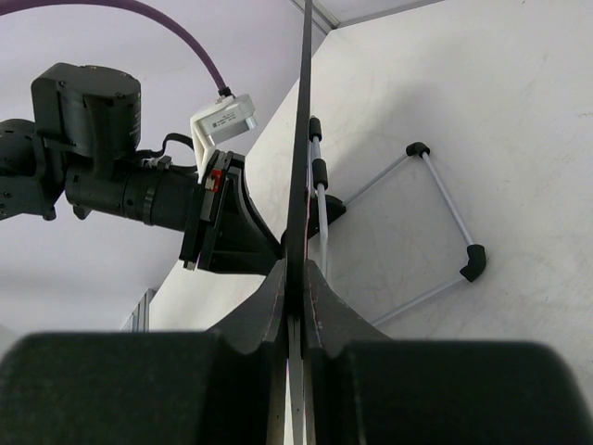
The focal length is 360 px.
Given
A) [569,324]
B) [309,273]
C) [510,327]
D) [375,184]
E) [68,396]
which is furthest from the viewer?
[375,184]

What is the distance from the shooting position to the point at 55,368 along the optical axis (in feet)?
0.102

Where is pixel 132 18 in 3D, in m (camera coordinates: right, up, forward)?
(-0.299, 0.378, 0.647)

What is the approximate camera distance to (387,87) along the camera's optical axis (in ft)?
1.471

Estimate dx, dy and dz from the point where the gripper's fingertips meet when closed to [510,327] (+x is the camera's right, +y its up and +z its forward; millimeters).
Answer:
(125, -41, 59)

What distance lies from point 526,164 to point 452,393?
27.2cm

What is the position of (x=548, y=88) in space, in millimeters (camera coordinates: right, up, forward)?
(186, 103, 266)

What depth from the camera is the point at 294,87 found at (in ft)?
2.473

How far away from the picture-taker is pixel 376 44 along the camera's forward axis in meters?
0.534

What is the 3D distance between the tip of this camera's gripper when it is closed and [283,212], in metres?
0.358

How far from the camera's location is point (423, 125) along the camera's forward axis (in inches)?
14.08

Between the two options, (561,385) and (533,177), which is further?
(533,177)

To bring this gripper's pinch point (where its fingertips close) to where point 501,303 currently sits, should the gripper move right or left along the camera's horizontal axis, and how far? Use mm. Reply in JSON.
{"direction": "right", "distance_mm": 126}

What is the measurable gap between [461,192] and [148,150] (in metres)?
0.266

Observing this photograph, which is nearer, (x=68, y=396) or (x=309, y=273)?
(x=68, y=396)

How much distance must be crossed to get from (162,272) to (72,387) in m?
0.873

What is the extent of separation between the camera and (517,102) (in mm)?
281

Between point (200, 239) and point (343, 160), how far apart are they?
214mm

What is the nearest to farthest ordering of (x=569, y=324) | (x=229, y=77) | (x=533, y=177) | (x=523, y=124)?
(x=569, y=324) → (x=533, y=177) → (x=523, y=124) → (x=229, y=77)

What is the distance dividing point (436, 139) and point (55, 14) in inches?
26.28

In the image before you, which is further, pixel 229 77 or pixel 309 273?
pixel 229 77

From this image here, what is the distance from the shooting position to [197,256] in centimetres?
32.1

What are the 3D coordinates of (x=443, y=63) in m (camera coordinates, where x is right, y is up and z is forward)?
(0.155, 0.174, 0.381)

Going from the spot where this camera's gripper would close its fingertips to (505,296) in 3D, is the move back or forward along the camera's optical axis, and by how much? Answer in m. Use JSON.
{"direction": "forward", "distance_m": 0.070}

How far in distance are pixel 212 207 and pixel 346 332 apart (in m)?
0.246

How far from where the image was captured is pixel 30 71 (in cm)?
62.4

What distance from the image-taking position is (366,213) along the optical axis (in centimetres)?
36.1
